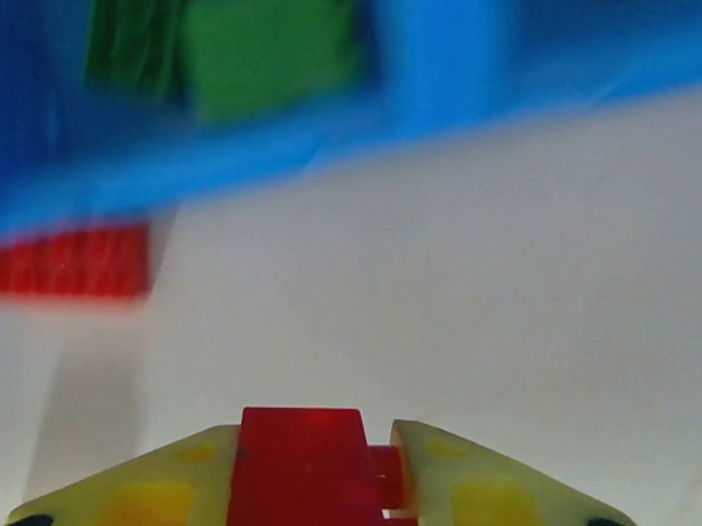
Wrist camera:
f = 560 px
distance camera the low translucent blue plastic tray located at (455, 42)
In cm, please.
13.3 cm
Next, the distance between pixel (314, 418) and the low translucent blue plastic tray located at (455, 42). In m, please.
0.094 m
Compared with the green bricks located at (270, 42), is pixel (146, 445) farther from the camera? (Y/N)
Y
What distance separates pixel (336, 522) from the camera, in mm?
64 mm
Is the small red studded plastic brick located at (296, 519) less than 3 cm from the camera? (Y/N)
N
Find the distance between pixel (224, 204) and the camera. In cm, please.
21.7 cm
